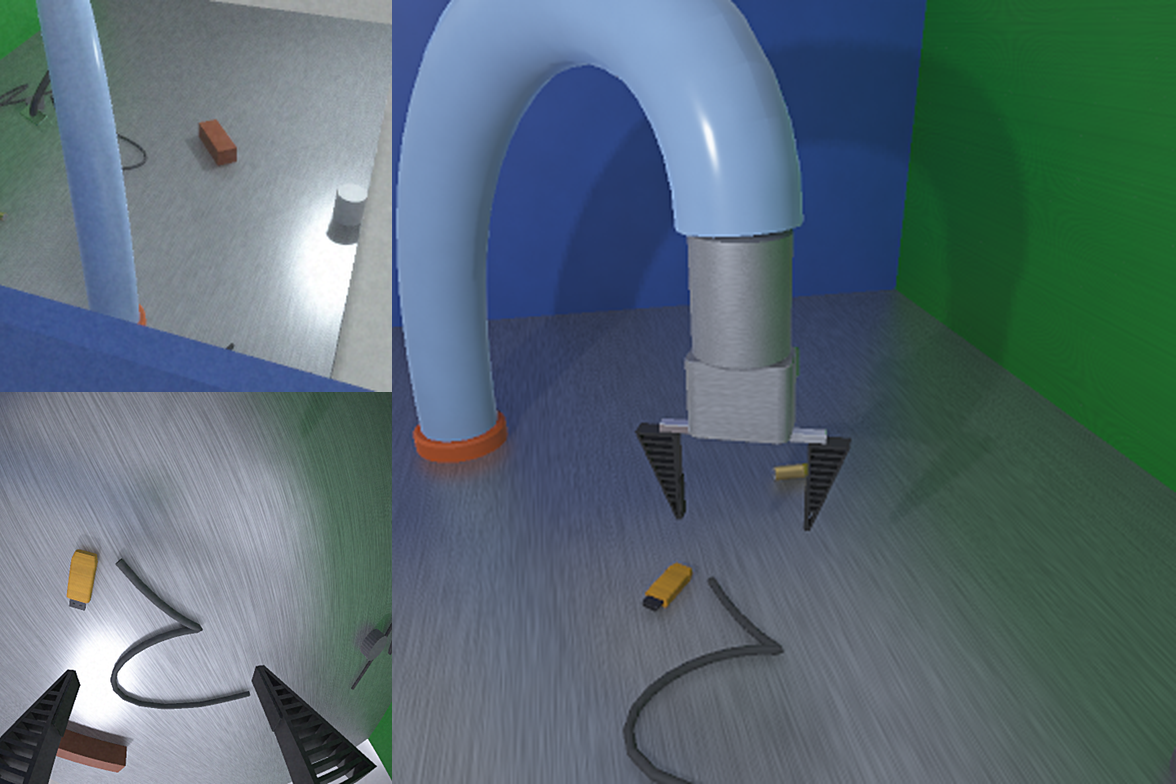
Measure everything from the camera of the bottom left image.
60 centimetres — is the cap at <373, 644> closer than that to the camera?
Yes.
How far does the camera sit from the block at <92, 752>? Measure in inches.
9.4
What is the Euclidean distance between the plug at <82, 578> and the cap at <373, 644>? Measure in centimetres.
36.0
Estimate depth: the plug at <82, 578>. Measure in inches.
6.0
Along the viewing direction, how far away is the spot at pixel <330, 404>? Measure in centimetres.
12.8
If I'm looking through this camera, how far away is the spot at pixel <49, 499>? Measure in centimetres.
13.1
